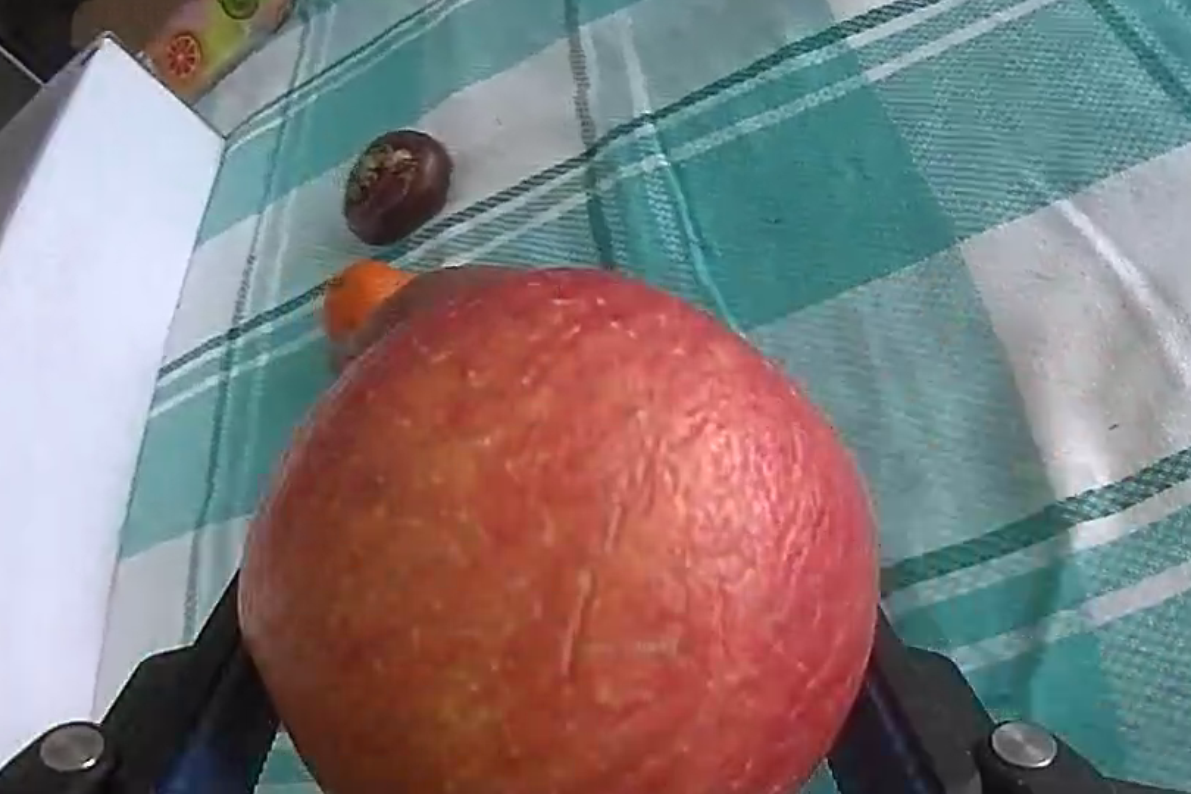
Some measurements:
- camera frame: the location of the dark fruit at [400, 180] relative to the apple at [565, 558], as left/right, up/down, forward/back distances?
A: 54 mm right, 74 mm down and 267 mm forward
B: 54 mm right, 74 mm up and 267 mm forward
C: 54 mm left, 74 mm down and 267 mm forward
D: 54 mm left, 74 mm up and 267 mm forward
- D
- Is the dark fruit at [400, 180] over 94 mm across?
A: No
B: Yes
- A
